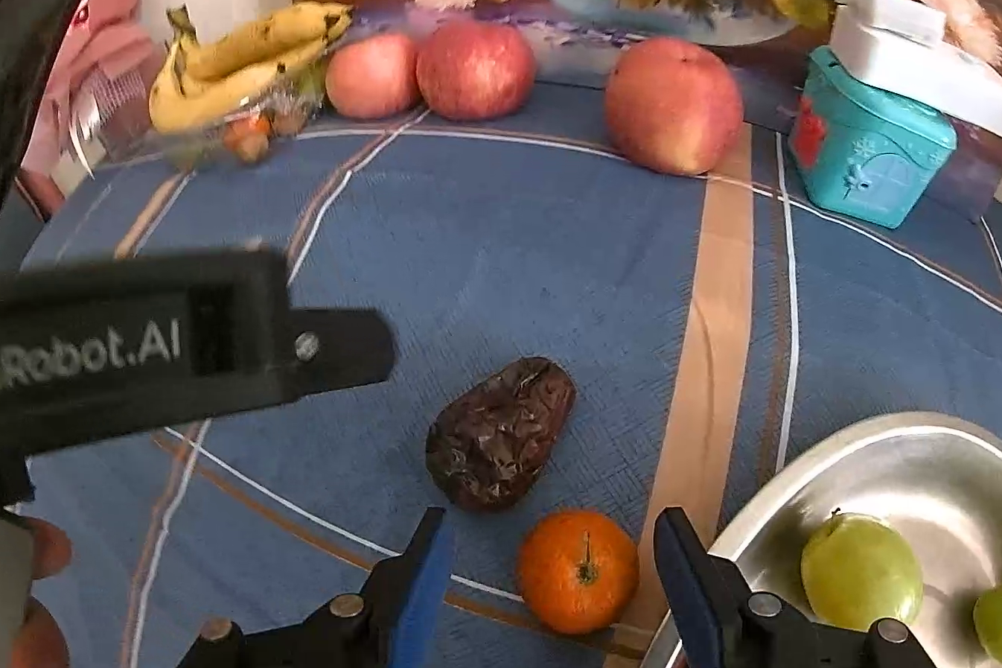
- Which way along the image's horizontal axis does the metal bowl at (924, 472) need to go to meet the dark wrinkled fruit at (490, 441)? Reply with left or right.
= left
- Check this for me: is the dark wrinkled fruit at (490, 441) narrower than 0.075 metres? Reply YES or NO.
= YES
